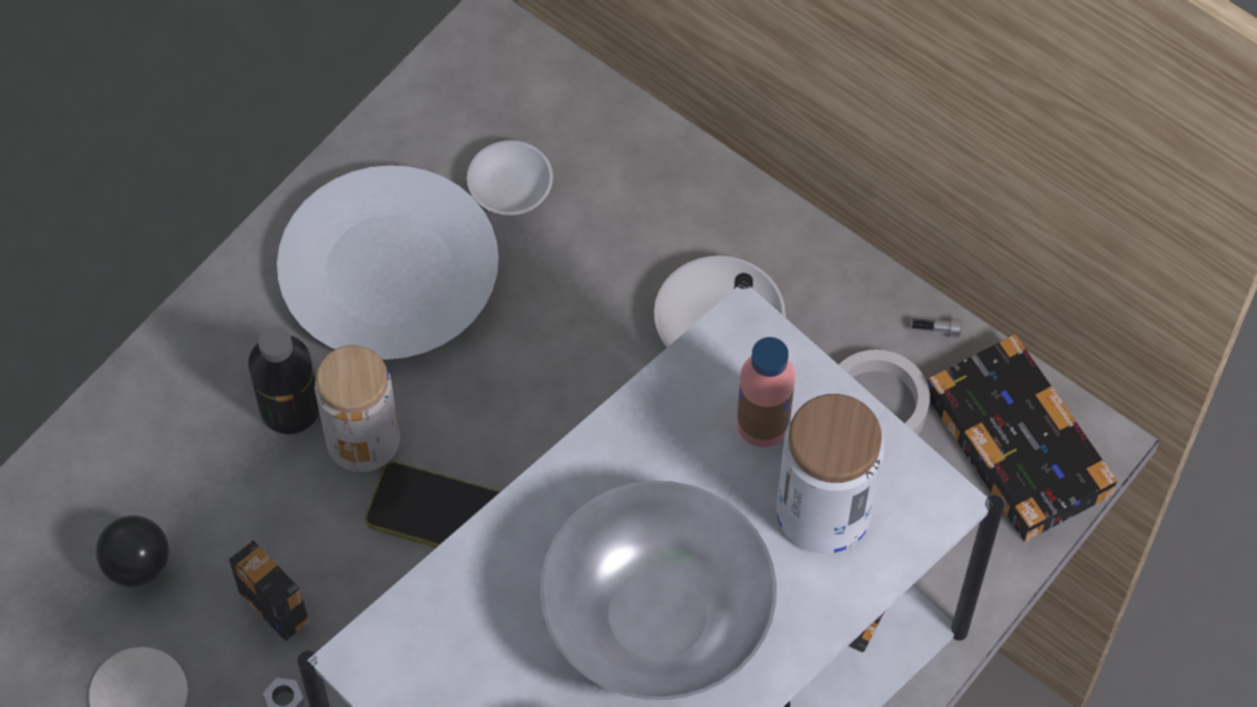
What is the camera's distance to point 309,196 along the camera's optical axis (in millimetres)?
2882

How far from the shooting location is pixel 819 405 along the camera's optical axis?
2.313m

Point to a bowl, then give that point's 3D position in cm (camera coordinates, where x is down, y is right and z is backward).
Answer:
(510, 178), at (-17.5, -11.8, -291.3)

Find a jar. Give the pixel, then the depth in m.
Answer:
(356, 408), 2.651 m

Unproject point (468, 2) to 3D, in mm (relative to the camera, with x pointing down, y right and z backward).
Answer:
(-361, -164, -3013)

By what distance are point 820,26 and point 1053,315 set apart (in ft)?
1.247

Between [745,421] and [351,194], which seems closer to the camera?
[745,421]

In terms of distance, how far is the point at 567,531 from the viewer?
2.369 meters

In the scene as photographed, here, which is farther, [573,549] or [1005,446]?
[1005,446]

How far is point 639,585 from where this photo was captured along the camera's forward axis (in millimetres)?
2402

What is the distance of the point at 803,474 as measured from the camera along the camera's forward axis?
2304 mm

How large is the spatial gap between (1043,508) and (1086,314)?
0.230 m

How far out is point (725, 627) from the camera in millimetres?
2379

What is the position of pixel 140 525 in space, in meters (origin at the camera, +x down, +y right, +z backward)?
(0.158, -0.446, -2.678)

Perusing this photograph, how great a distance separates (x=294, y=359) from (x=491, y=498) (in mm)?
228

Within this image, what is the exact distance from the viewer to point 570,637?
7.717 feet

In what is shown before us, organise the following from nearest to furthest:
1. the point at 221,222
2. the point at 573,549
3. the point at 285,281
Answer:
the point at 573,549
the point at 285,281
the point at 221,222

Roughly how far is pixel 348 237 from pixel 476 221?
128 mm

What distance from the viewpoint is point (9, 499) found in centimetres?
275.8
